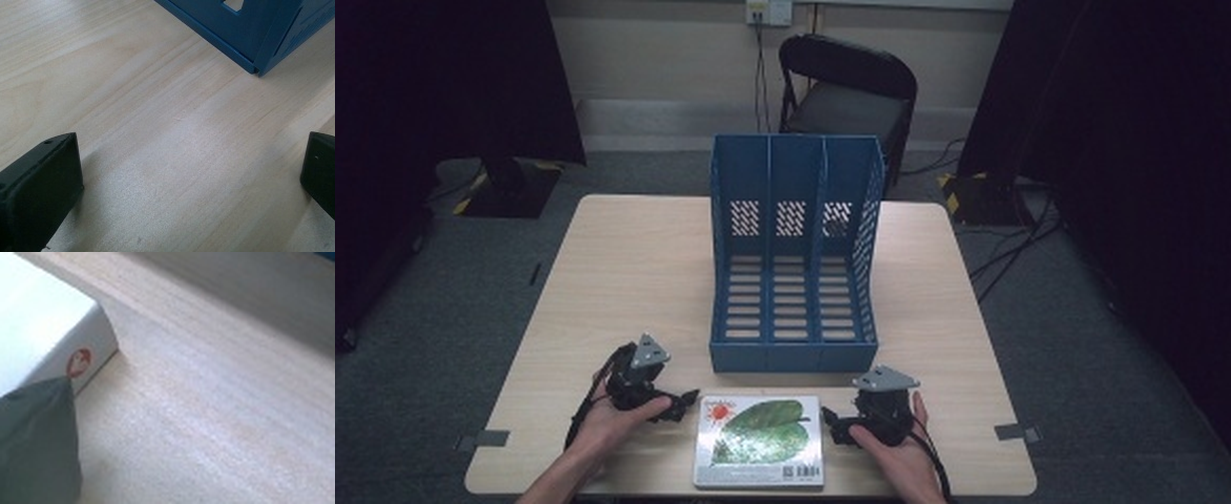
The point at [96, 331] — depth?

About 109 millimeters from the camera.

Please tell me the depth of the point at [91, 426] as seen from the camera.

Its depth is about 111 millimeters.

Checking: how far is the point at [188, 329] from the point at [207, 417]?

They're about 22 millimeters apart.

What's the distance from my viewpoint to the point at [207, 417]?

I'd estimate 107 millimeters.

